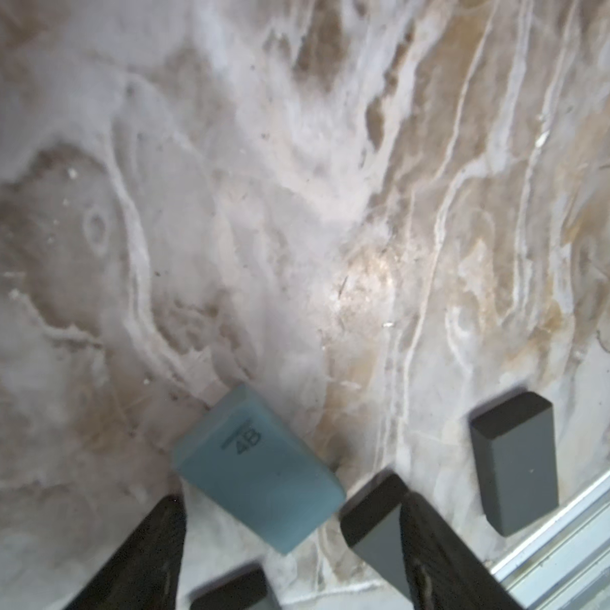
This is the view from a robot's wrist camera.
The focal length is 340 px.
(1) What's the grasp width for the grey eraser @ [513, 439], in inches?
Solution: 1.0 in
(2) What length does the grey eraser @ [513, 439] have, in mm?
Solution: 45 mm
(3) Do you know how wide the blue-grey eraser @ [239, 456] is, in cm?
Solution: 2.6 cm
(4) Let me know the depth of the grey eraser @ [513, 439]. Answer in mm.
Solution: 108 mm
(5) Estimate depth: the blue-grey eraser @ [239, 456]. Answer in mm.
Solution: 85 mm
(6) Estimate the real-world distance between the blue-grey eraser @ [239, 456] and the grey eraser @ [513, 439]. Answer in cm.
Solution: 8.6 cm
